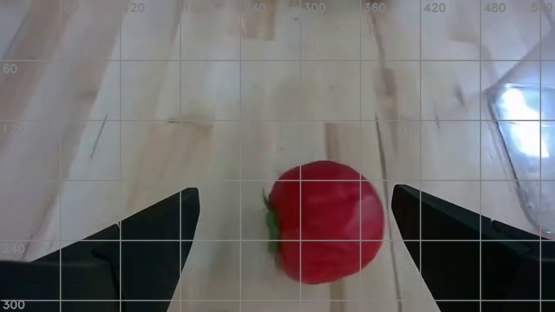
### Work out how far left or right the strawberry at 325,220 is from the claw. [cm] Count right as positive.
+1.3

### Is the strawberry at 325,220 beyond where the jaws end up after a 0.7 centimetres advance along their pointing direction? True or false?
True.

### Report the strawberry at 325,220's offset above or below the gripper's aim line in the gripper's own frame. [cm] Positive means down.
+2.0

